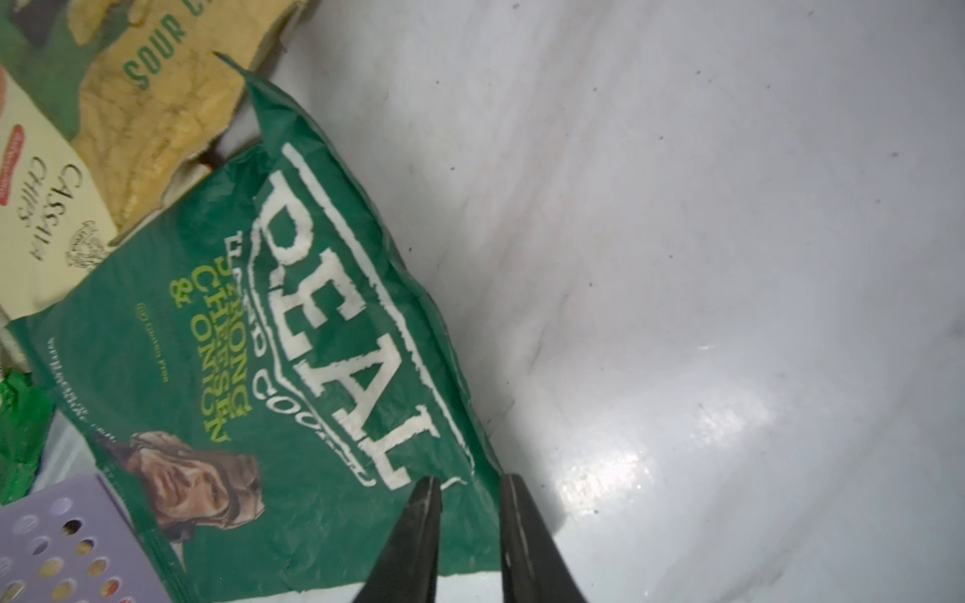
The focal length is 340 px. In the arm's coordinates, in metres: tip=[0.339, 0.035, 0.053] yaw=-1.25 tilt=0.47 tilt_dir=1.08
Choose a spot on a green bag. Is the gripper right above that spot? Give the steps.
Green bag: at (246, 363)
Spot straight below the gripper: (504, 428)
Offset right in the picture ≈ -0.106 m
Offset up in the picture ≈ 0.020 m
Picture right, in the arm's axes = (cos(yaw), sin(yaw)) = (cos(-1.25), sin(-1.25)) = (0.315, -0.949)
Picture up, in the arm's axes = (-sin(yaw), cos(yaw)) = (0.949, 0.315)
Move = offset right × picture right + offset up × picture up = -0.106 × (0.315, -0.949) + 0.020 × (0.949, 0.315) = (-0.014, 0.107) m
Goal = tip + move = (0.339, 0.035) + (-0.014, 0.107) = (0.325, 0.142) m
Distance to move = √((-0.014)² + 0.107²) = 0.108 m
Lined up (within 0.02 m)? 0.108 ≥ 0.02, so no
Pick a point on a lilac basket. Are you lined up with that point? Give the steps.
Lilac basket: at (72, 556)
Spot straight below the gripper: (504, 428)
Offset right in the picture ≈ -0.265 m
Offset up in the picture ≈ -0.110 m
Picture right, in the arm's axes = (cos(yaw), sin(yaw)) = (cos(-1.25), sin(-1.25)) = (0.315, -0.949)
Picture up, in the arm's axes = (-sin(yaw), cos(yaw)) = (0.949, 0.315)
Move = offset right × picture right + offset up × picture up = -0.265 × (0.315, -0.949) + (-0.110) × (0.949, 0.315) = (-0.188, 0.217) m
Goal = tip + move = (0.339, 0.035) + (-0.188, 0.217) = (0.151, 0.252) m
Distance to move = √((-0.188)² + 0.217²) = 0.287 m
Lined up (within 0.02 m)? 0.287 ≥ 0.02, so no
